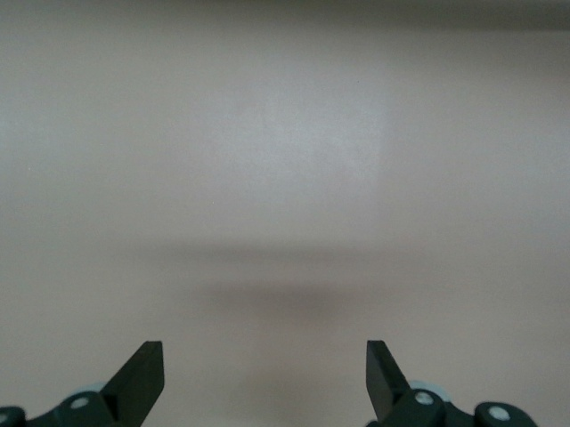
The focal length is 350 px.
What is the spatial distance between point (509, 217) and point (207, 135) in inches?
20.30

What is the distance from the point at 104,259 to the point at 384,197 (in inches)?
18.95

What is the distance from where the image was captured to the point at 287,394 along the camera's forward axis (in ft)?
2.01

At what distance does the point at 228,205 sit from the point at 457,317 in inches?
17.13

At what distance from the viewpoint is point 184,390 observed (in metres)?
0.61

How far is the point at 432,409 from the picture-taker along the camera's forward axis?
3.90 inches

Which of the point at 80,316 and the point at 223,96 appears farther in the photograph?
the point at 80,316

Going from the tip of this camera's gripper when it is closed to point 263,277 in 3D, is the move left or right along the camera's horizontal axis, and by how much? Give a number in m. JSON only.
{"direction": "left", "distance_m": 0.031}

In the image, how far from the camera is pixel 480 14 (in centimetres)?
53.2

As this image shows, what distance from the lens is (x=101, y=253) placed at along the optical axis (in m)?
0.58

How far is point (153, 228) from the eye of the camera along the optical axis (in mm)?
576

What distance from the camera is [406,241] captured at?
575 mm

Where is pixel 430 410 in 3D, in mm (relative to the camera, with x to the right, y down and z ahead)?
(41, 56, 99)

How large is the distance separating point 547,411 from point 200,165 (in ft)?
2.43

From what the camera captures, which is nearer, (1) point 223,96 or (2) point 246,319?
(1) point 223,96

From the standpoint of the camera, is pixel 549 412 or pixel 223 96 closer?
pixel 223 96

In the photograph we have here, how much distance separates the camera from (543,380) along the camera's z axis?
0.60m

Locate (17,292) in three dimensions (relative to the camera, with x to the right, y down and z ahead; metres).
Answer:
(-0.468, 0.130, 0.592)

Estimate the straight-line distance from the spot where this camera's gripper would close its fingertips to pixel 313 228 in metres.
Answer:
0.42

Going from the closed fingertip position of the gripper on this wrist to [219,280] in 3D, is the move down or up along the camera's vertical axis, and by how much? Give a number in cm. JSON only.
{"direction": "down", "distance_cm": 4.6}

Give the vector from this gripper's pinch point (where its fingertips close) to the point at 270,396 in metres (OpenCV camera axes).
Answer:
(-0.021, 0.257, 0.448)

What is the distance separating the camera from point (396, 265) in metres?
0.58

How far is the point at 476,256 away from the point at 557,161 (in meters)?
0.20

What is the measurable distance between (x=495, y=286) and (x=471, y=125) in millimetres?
273

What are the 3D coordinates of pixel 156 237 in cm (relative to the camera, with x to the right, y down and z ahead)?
(-22.1, 3.3, 57.8)
